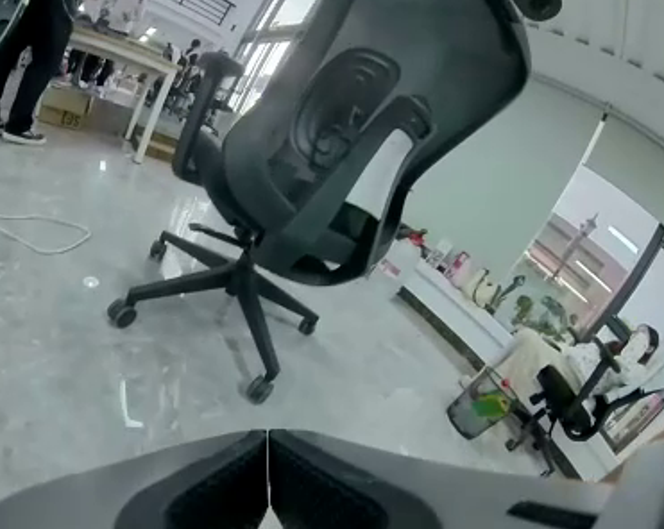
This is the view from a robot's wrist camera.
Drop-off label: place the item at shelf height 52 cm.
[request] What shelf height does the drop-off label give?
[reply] 52 cm.
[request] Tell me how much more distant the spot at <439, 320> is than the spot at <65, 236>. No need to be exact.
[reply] 1.81 metres
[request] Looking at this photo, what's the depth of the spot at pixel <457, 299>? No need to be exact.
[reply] 2.35 metres
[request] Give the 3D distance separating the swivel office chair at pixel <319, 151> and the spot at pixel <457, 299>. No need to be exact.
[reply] 2.20 metres
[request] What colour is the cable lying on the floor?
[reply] White.
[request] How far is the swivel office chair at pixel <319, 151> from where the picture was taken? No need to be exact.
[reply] 0.52 metres
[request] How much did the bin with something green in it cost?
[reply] Can't tell from the photo.
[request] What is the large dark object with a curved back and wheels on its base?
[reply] It is a swivel office chair.
